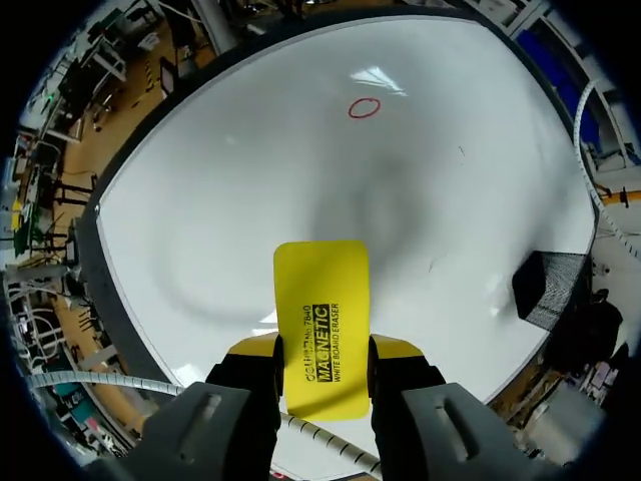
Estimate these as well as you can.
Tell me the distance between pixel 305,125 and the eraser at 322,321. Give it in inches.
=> Approx. 6.6 in
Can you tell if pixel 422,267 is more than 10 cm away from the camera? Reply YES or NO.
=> YES
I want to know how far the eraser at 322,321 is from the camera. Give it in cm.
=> Approx. 9.3 cm
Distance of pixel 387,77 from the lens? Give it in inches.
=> Approx. 6.8 in
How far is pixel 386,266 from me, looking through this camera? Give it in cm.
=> Approx. 17.8 cm
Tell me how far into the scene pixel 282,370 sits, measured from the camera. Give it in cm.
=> Approx. 8.5 cm
